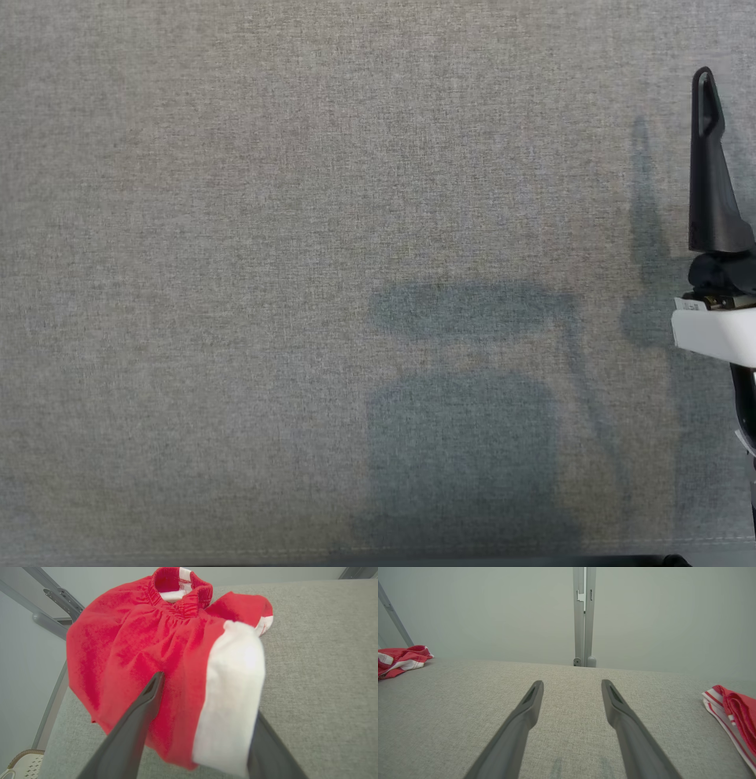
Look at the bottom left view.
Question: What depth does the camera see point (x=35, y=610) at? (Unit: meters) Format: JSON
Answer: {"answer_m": 0.39}

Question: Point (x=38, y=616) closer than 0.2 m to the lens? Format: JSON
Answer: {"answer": false}

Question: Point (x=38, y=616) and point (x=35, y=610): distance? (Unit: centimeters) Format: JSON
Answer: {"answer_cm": 2}

